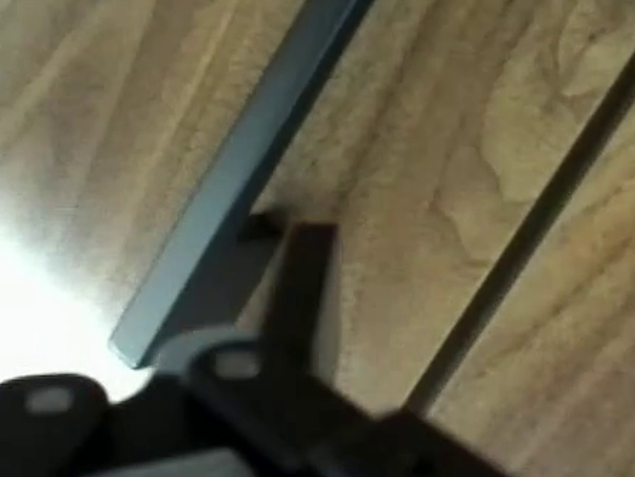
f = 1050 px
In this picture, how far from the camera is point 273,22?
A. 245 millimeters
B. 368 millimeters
A. 245 millimeters
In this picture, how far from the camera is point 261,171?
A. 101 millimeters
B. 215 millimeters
B. 215 millimeters
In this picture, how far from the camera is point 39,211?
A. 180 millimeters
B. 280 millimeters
B. 280 millimeters
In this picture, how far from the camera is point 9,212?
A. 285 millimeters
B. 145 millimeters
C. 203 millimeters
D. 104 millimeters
A. 285 millimeters
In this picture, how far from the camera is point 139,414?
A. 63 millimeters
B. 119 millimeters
B. 119 millimeters
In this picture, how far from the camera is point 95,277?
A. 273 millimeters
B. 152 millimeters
A. 273 millimeters
